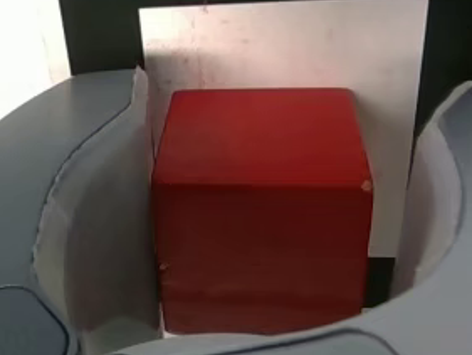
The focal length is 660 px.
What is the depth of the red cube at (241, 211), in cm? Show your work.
True size ≈ 3.9 cm
Endpoints: (152, 212), (372, 210)
Size in the image = √((372 - 152)² + (212 - 210)²) = 220 px
Distance = focal length · true size / size in the image = 660 · 3.9 / 220 = 11.7 cm
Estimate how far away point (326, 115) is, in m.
0.137
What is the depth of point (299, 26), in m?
0.143
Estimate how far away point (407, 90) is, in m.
0.146
